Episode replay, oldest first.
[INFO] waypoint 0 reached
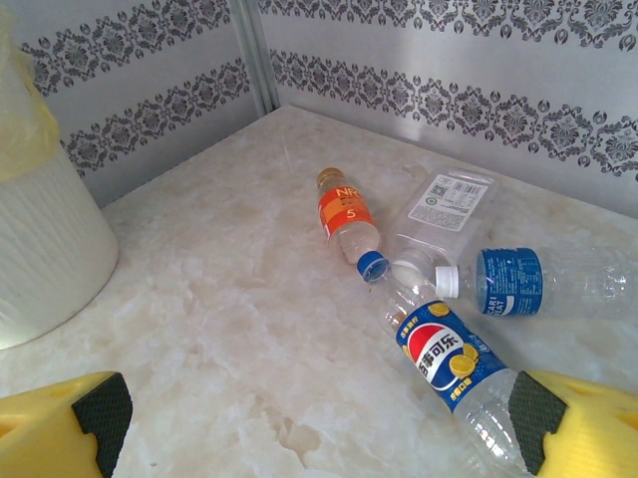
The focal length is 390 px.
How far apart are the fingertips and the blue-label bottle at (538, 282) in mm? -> 306mm
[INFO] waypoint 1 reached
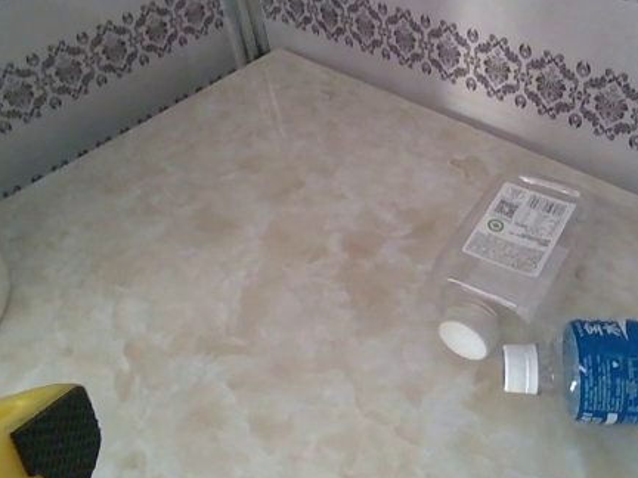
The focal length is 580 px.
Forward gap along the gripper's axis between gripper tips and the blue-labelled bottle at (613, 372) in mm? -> 191mm
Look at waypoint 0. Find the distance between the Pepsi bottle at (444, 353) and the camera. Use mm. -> 303mm
